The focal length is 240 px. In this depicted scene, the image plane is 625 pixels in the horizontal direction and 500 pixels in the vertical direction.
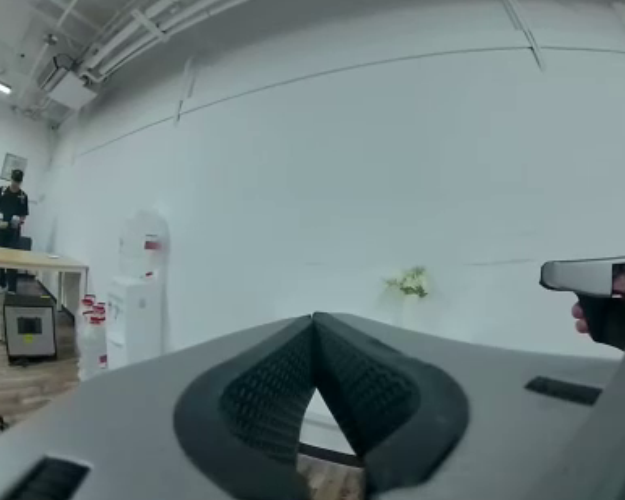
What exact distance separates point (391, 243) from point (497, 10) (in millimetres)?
1582

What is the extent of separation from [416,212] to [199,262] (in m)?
1.304

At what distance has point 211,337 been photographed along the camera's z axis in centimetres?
147.8

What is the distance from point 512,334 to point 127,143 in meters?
3.298

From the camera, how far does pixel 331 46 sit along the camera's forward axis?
46.81 inches

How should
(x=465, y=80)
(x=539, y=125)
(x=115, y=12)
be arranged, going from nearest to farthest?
(x=539, y=125) < (x=465, y=80) < (x=115, y=12)

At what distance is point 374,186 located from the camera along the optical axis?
1118 mm

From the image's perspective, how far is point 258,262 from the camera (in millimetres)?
1353

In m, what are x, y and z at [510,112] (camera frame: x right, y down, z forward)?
(0.969, -0.604, 0.851)

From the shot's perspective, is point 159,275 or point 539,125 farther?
point 159,275

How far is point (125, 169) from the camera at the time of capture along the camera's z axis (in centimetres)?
196.1

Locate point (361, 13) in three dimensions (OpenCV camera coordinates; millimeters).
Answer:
(335, -1523, 1106)

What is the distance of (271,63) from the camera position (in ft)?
4.435

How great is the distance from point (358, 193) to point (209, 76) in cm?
161.2

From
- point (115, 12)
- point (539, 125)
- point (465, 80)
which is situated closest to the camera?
point (539, 125)

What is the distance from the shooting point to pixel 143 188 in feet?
5.935

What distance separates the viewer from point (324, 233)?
1213 millimetres

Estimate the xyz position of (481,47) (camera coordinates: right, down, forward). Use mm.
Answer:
(941, -1035, 861)

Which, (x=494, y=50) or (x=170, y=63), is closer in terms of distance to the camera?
(x=494, y=50)

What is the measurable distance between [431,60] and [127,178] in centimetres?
264.1

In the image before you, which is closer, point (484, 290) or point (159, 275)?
point (484, 290)

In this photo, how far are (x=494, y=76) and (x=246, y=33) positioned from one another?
1.860 m

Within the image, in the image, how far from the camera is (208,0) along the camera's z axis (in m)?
1.055
